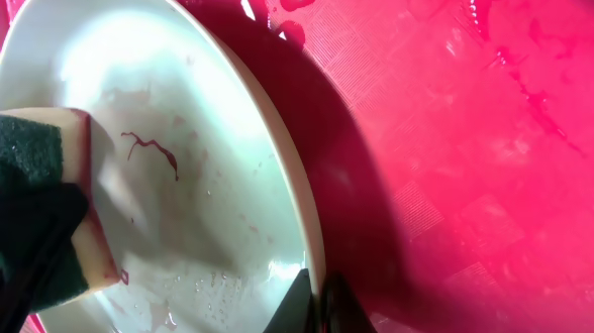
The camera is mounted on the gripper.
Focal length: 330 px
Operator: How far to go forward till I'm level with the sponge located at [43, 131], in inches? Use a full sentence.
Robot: To be level with the sponge located at [43, 131], the gripper must still advance 1.9 in.
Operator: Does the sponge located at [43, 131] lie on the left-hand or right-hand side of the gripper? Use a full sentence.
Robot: In this image, the sponge located at [43, 131] sits on the gripper's left.
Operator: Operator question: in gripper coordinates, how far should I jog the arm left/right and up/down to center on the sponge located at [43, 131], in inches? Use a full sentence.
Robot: The in-plane displacement from the gripper axis to the sponge located at [43, 131] amounts to 4.3 in to the left and 1.2 in up.
